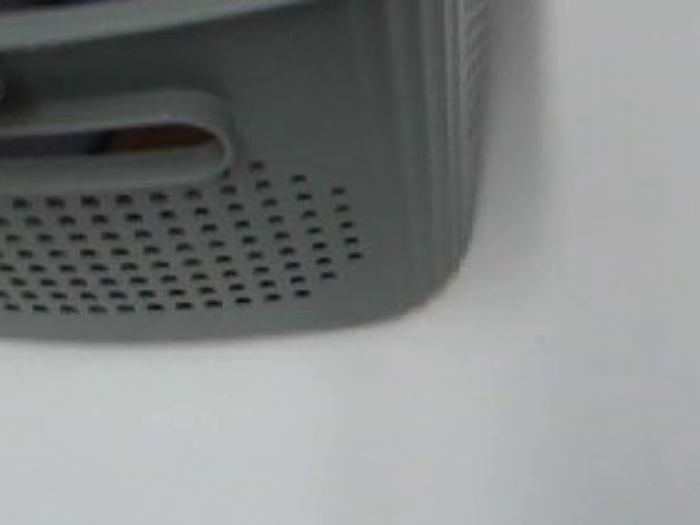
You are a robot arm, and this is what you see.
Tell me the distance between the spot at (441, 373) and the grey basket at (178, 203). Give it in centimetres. 12.8 centimetres.
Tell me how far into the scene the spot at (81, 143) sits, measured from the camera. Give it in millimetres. 345 millimetres.
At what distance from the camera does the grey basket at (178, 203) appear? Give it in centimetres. 35.9 centimetres.
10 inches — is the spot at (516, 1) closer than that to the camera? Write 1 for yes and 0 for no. 0
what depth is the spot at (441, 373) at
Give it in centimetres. 43.9 centimetres.
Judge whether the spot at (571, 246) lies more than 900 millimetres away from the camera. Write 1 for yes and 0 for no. 0
